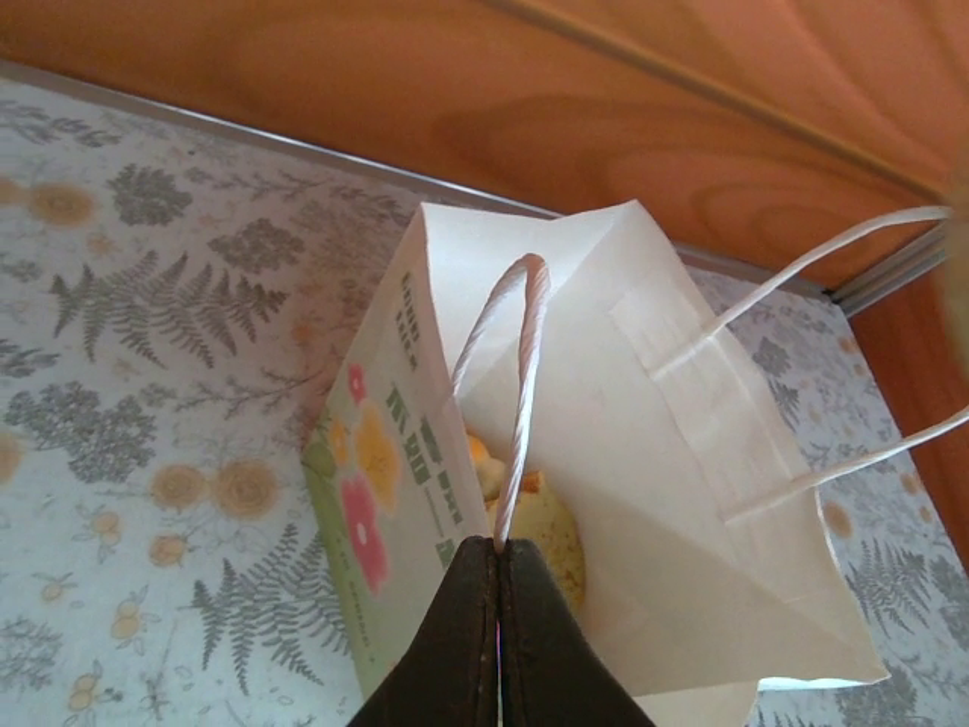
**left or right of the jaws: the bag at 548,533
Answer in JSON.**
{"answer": "right"}

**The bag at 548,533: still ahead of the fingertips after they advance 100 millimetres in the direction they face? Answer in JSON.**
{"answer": true}

